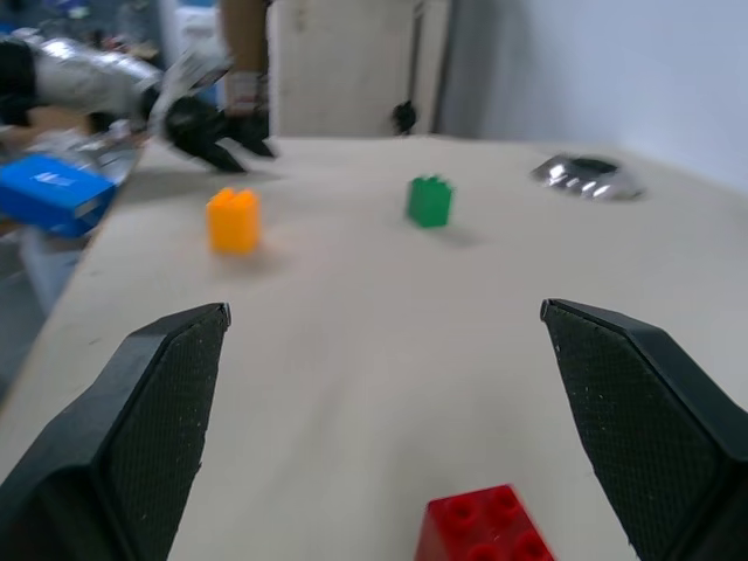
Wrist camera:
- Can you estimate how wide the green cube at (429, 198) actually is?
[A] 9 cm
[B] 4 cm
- B
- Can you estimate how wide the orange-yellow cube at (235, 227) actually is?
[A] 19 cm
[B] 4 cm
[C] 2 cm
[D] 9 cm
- B
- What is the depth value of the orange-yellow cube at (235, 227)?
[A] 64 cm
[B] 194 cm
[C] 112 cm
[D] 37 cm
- D
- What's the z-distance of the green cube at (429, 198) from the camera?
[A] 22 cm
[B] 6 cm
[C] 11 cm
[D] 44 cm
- D
